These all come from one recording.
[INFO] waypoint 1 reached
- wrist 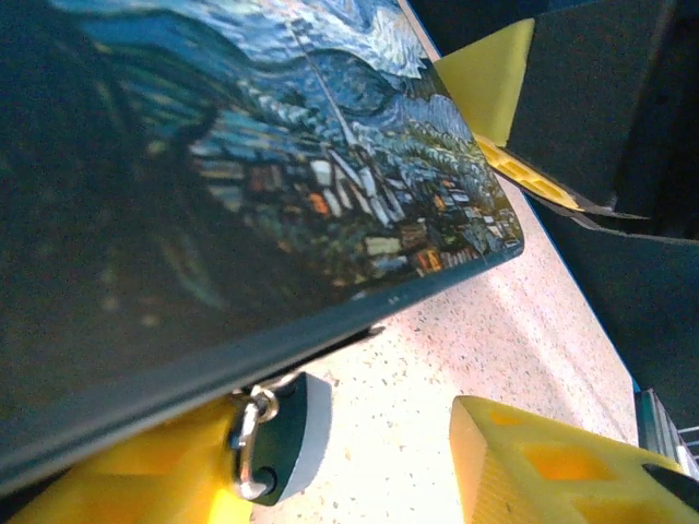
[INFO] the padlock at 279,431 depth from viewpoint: 8.0cm
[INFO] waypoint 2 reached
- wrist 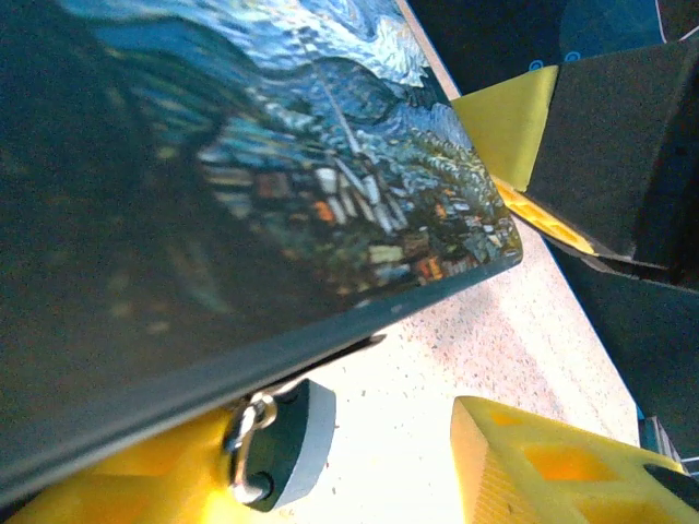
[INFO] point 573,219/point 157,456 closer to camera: point 157,456
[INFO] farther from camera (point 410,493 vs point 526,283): point 526,283
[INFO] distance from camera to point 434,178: 8.7cm
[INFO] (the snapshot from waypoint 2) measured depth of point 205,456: 6.5cm
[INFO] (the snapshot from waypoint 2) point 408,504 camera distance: 14.6cm
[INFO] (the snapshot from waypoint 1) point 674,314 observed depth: 51.8cm
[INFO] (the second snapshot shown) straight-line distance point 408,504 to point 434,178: 11.8cm
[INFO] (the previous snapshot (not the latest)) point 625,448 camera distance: 6.7cm
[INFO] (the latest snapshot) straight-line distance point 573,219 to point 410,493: 10.7cm
